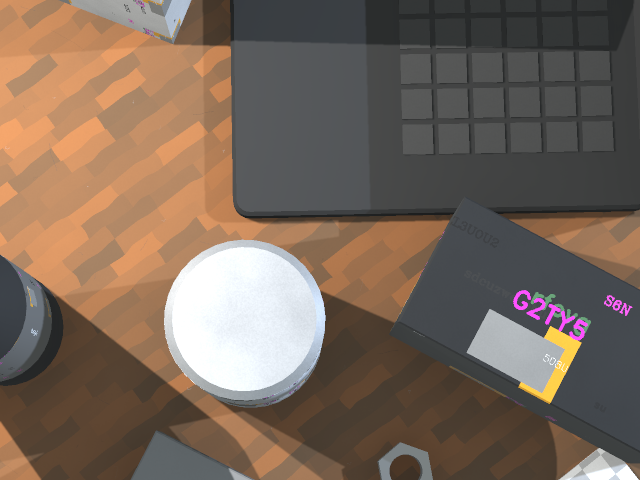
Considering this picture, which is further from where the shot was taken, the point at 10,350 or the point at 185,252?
the point at 185,252

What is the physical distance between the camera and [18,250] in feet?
2.774

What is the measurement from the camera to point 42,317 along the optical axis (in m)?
0.772

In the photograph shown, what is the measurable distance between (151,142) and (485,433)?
0.234 metres

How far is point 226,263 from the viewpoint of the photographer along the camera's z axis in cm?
73.5

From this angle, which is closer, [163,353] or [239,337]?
[239,337]

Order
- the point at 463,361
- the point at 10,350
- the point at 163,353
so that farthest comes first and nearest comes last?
the point at 163,353, the point at 463,361, the point at 10,350

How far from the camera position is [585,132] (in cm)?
84.5

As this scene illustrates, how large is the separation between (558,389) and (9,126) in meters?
0.322

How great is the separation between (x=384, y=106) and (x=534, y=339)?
15.9 cm

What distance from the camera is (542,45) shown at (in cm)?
85.2

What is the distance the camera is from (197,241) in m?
0.848

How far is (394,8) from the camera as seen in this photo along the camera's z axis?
2.801 ft

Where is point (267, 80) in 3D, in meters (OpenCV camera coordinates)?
(-0.028, -0.084, 0.848)

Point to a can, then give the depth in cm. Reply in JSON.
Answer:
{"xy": [245, 323], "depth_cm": 73.2}

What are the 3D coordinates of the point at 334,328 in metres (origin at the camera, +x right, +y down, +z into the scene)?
(0.008, 0.046, 0.842)

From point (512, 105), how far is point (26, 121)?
0.848 feet

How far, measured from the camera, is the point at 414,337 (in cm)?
79.1
